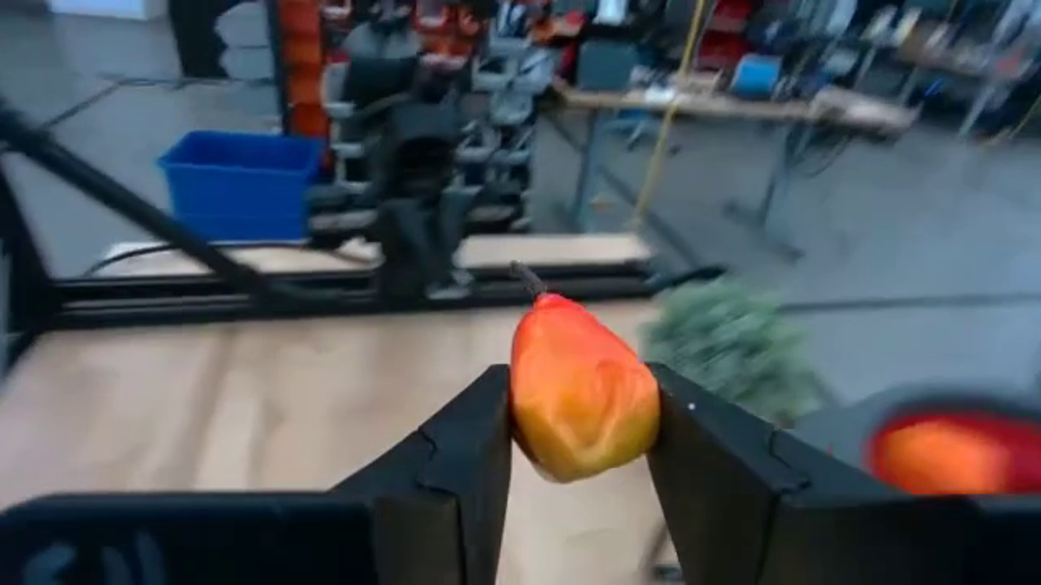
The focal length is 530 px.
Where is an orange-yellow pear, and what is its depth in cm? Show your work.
Position in the image: (581, 398)
Edges: (509, 372), (651, 372)
Size in the image = 651 - 509 = 142 px
Real size: about 2.5 cm
Depth = focal length * real size / size in the image = 530 * 2.5 / 142 = 9.3 cm
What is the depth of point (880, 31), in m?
4.713
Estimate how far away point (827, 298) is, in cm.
250.0
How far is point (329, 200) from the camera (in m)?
0.408
